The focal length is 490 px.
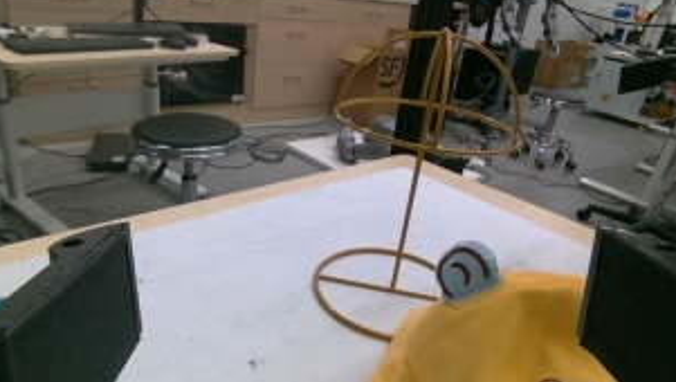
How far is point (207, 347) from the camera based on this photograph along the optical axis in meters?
0.394

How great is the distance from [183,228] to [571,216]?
2.465 m

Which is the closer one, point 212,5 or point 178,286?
point 178,286

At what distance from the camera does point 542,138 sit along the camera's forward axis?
346.0cm

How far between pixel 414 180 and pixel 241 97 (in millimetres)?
2886

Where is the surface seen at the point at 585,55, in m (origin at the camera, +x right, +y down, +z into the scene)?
(2.219, -1.219, 4.590)

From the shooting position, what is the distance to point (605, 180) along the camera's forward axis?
3.131m

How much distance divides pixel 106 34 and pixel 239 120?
1416 mm

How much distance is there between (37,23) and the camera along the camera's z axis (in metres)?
2.285

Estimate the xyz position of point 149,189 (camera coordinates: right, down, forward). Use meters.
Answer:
(-0.842, -0.005, 2.131)

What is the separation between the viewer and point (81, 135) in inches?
100.45

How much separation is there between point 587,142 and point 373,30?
187.4 centimetres

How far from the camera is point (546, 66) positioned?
4.431 metres

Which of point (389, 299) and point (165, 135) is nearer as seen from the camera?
point (389, 299)

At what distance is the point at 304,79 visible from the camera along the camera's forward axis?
11.149 ft

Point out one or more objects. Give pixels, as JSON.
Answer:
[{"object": "wire stand", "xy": [418, 174]}]

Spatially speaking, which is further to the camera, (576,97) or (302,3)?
(576,97)

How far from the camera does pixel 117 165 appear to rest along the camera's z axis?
224.1 centimetres
